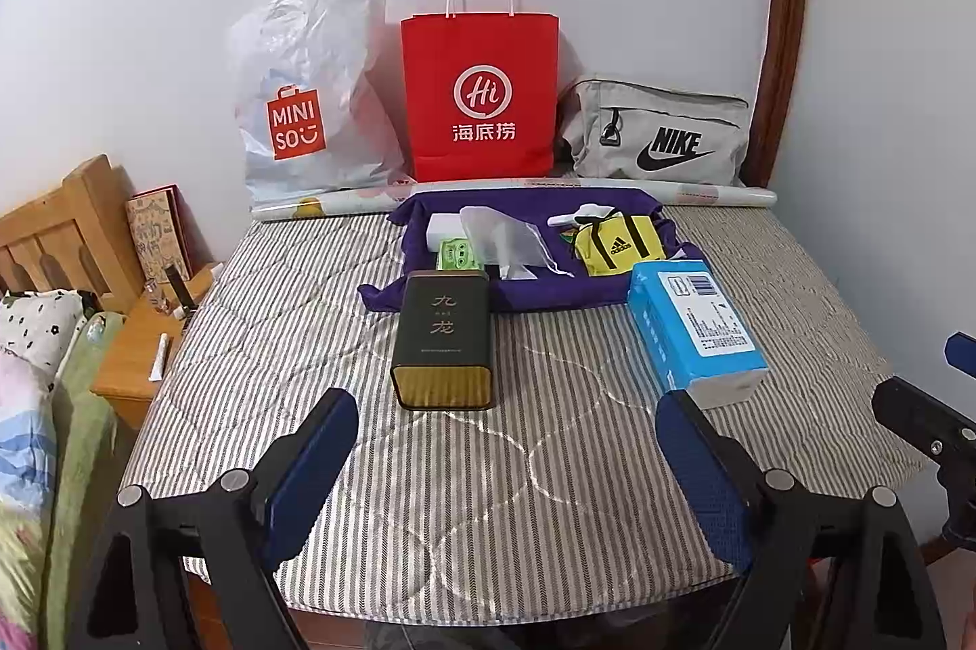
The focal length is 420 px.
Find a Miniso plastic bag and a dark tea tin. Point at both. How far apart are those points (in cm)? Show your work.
Miniso plastic bag: at (304, 103), depth ~ 48.6 cm
Dark tea tin: at (445, 339), depth ~ 32.8 cm
Offset across the image ~ 37.0 cm
Depth offset = 48.6 - 32.8 = 15.8 cm
Distance = sqrt(offset across the image**2 + depth offset**2) = sqrt(37.0**2 + 15.8**2) = 40.2 cm
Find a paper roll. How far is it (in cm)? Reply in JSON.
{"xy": [704, 197], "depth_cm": 62.7}
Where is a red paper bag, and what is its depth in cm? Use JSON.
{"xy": [480, 96], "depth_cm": 57.2}
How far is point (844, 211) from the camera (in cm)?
57.3
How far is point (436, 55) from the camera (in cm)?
52.6
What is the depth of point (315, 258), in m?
0.513
